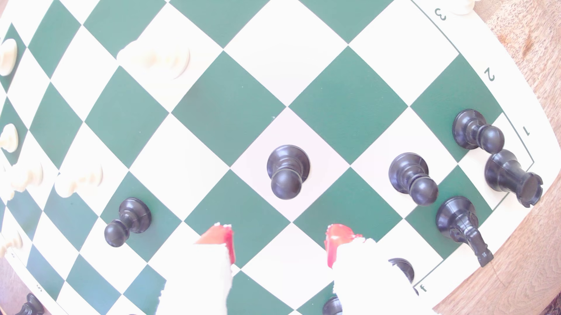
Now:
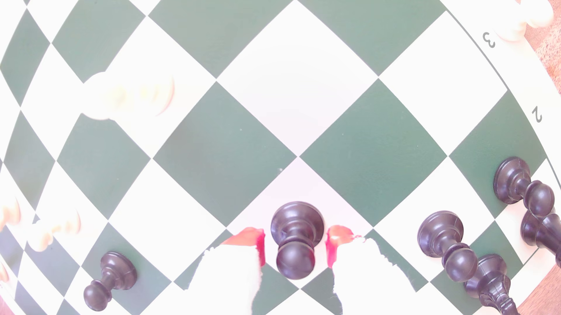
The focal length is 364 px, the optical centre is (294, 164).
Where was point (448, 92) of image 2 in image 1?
[406, 55]
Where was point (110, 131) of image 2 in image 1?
[134, 92]
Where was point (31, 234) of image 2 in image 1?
[59, 182]
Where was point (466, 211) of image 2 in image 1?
[430, 154]
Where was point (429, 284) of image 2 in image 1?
[404, 221]
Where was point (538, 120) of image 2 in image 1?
[491, 79]
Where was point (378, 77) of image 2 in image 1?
[347, 44]
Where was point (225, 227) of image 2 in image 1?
[229, 167]
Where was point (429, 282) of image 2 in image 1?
[403, 218]
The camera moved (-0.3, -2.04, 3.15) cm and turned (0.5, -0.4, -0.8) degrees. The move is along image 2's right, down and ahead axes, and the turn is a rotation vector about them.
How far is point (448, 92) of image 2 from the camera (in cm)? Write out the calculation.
Same point in image 1: (406, 55)
Lens distortion: too large to triangulate
Estimated depth ≈ 11.2 cm
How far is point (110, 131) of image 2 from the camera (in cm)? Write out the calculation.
Same point in image 1: (134, 92)
Lens distortion: too large to triangulate
Estimated depth ≈ 12.0 cm
